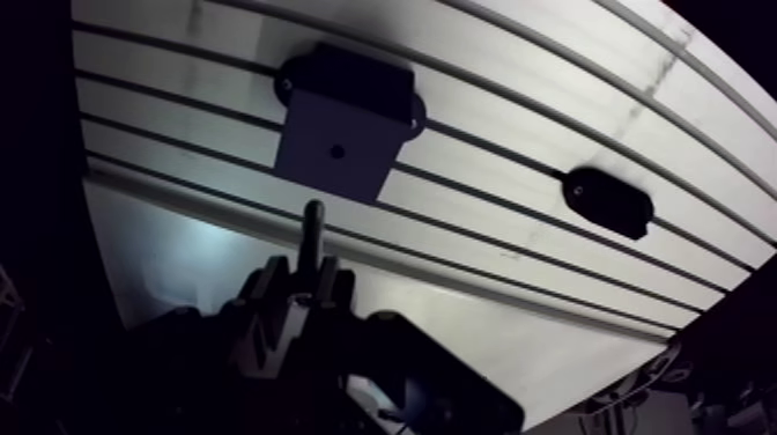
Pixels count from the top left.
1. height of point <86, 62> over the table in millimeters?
It's 0 millimetres up.
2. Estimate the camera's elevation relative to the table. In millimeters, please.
The camera is at 293 millimetres.
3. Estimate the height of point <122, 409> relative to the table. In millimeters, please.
It's 271 millimetres up.
